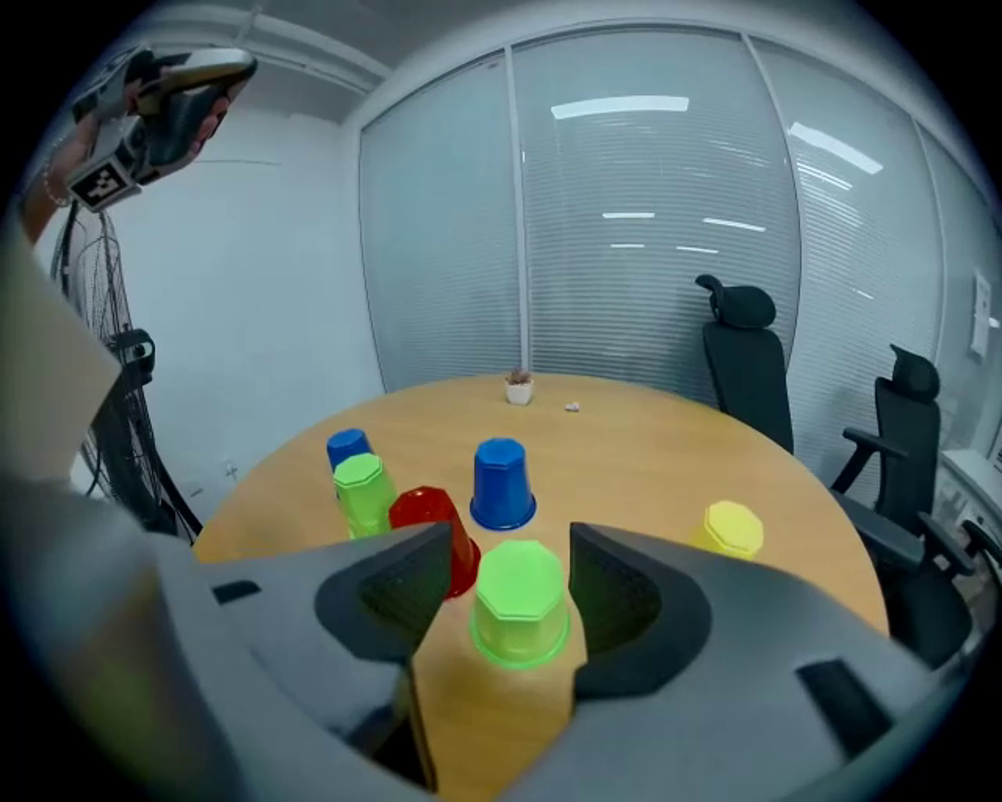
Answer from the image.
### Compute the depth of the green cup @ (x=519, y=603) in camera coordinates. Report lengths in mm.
Approximately 92 millimeters.

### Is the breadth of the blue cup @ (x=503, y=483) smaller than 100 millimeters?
Yes.

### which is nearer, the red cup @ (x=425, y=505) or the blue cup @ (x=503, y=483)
The red cup.

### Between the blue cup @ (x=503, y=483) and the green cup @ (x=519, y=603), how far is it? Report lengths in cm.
Approximately 12.0 centimeters.

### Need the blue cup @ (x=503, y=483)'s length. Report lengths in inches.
Approximately 3.6 inches.

